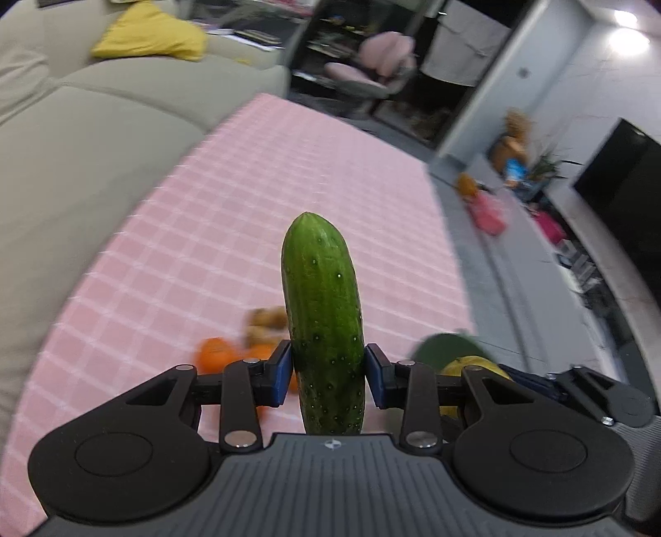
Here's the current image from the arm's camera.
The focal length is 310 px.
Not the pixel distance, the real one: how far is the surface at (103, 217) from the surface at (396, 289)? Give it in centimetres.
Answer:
Just about 47.6 centimetres.
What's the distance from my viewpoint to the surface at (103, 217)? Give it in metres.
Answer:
I'd say 0.353 metres.
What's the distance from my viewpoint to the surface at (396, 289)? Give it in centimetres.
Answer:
That's 50.2 centimetres.
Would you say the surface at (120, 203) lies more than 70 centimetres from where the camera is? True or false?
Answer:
False
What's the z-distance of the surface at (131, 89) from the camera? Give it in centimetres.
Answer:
Approximately 59.0 centimetres.
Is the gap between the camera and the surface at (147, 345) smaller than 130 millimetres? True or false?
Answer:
False
